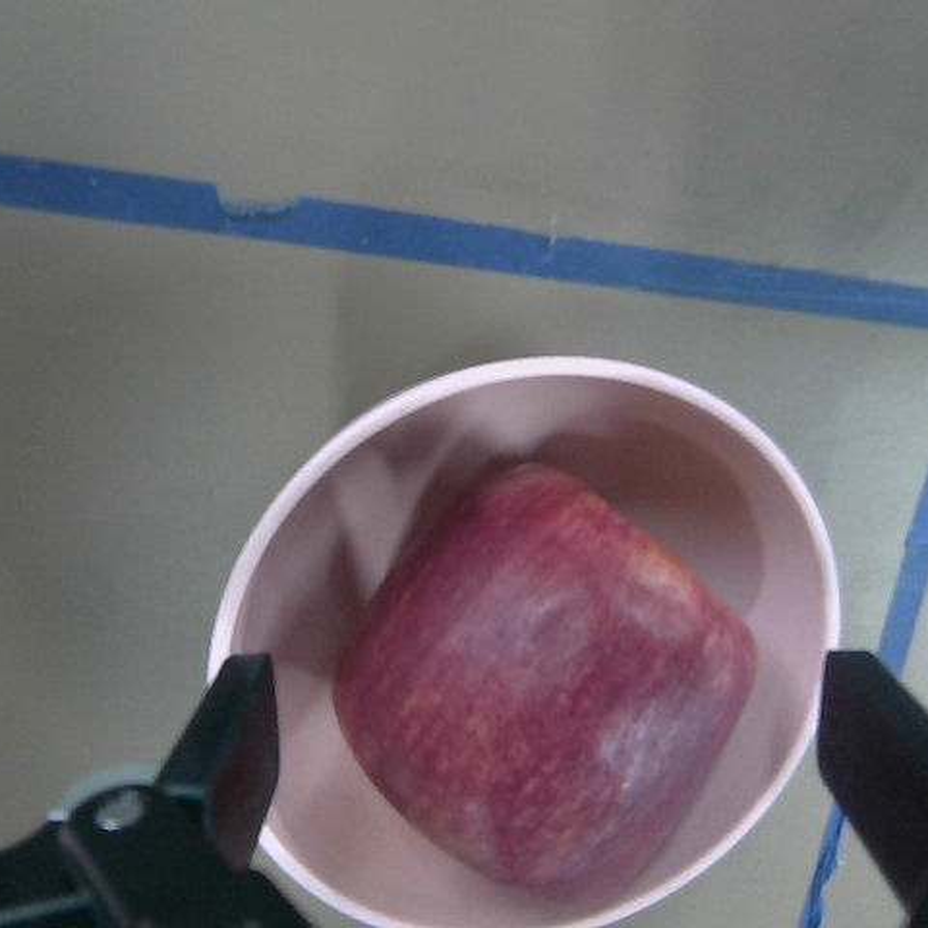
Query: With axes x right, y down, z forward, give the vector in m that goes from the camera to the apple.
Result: (0.012, 0.039, 0.161)
